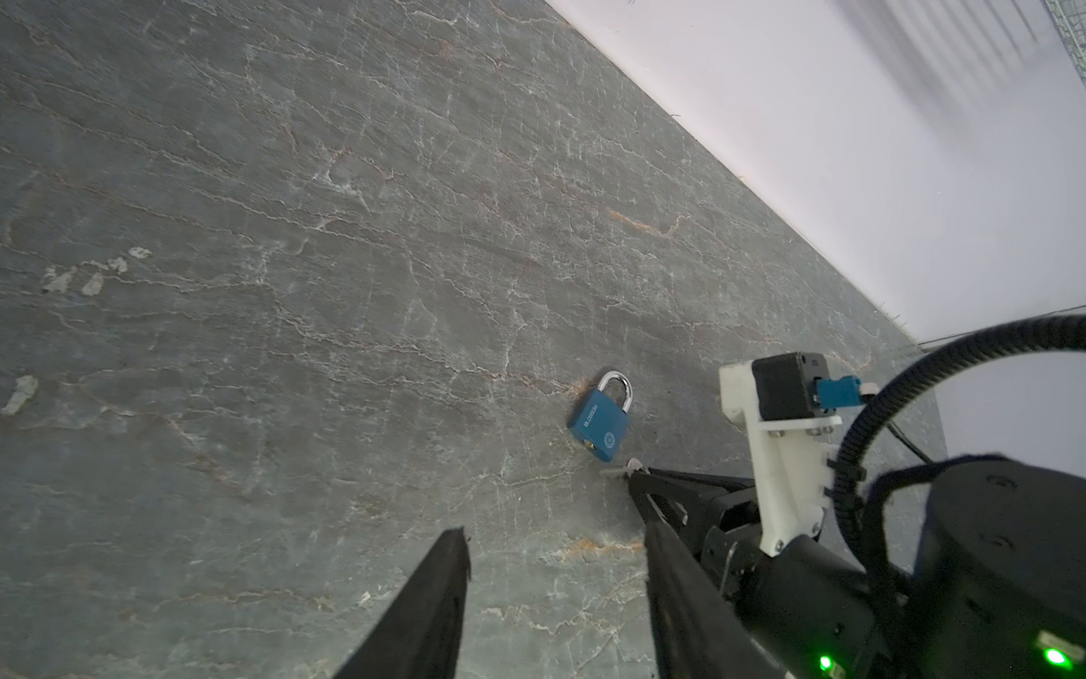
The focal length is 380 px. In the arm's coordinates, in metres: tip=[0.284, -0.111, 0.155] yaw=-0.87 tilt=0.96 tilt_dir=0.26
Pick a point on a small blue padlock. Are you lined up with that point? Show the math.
Small blue padlock: pixel (601, 420)
Where the gripper would land, going straight down: (409, 523)
Gap right in the picture ≈ 0.122 m
Gap up in the picture ≈ 0.059 m
Picture right, in the arm's axes = (cos(yaw), sin(yaw)) = (cos(-0.87), sin(-0.87)) = (0.645, -0.764)
Picture up, in the arm's axes = (-sin(yaw), cos(yaw)) = (0.764, 0.645)
Move = gap right × picture right + gap up × picture up = 0.122 × (0.645, -0.764) + 0.059 × (0.764, 0.645) = (0.124, -0.055) m
Goal = tip + move = (0.284, -0.111) + (0.124, -0.055) = (0.408, -0.166) m
Distance to move = √(0.124² + (-0.055)²) = 0.136 m
Lined up (within 0.02 m)? 0.136 ≥ 0.02, so no
